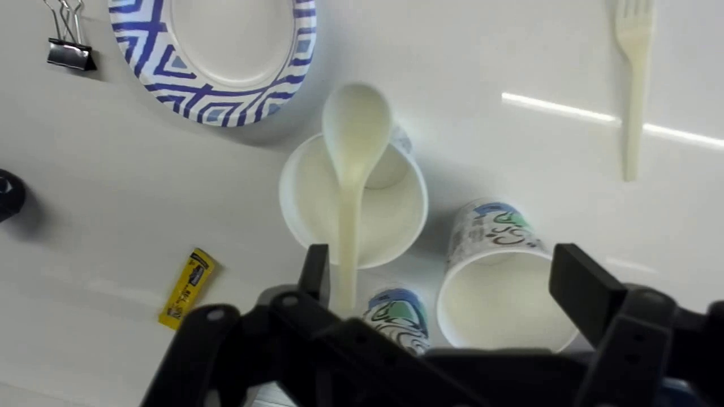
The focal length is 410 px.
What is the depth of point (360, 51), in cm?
31.6
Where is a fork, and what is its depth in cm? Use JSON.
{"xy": [634, 73], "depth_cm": 29.2}
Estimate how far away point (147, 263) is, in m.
0.427
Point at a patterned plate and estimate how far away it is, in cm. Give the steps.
Pixel: (141, 34)
Edge pixels: (127, 63), (311, 63)
Size in the image = 311 - 127 = 184 px
Real size: about 13.7 cm
Distance from the camera = focal length * real size / size in the image = 410 * 13.7 / 184 = 30.5 cm
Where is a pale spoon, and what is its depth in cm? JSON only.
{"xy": [349, 187], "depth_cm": 22.3}
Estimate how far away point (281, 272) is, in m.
0.406
